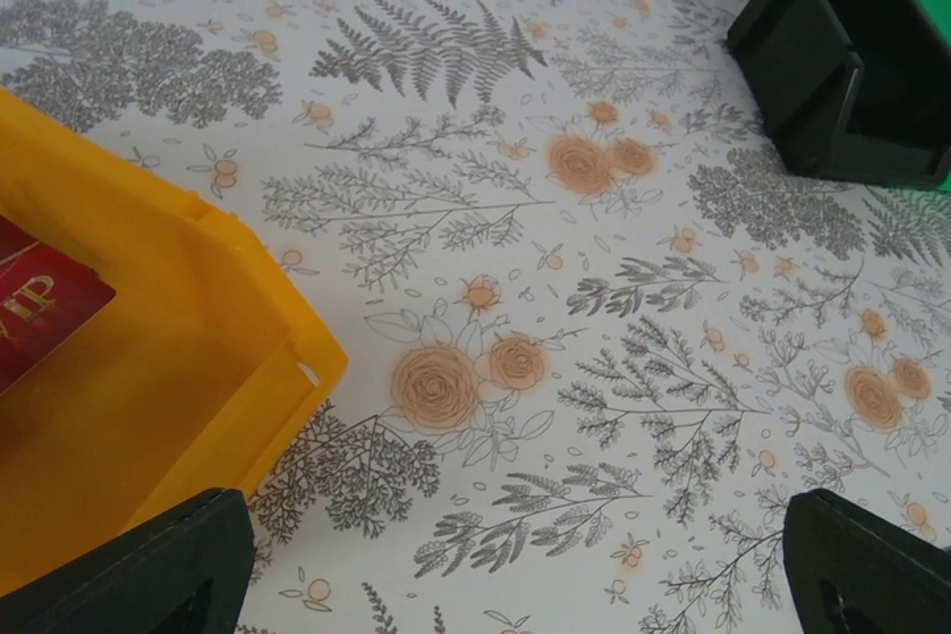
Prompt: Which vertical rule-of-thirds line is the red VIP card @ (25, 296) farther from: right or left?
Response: right

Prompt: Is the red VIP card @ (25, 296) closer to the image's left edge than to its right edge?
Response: yes

